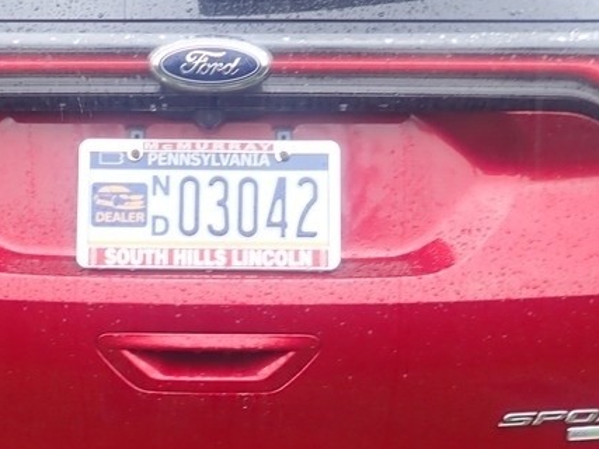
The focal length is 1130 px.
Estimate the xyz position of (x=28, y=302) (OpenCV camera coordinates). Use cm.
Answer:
(-36, 10, 149)

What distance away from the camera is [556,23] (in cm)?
160

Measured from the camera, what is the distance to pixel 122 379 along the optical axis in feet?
4.94

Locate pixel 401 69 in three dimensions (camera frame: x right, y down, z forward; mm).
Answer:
(136, -207, 1548)

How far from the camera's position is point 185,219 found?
1.53m

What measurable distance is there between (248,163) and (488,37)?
0.36 metres

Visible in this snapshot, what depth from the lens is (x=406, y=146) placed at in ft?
5.17

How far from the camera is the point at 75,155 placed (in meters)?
1.53

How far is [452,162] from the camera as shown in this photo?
158 cm

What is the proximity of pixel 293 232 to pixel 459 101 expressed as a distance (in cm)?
28

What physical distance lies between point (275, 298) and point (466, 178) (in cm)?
31

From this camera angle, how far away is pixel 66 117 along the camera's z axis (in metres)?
1.53

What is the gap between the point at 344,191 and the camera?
1556 mm

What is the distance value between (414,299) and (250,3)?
0.47 metres

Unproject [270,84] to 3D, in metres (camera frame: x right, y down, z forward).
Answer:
(-0.04, -0.19, 1.53)

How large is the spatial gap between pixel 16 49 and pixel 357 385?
644mm

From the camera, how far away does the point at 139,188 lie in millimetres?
1528

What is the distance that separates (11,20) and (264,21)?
0.35 metres
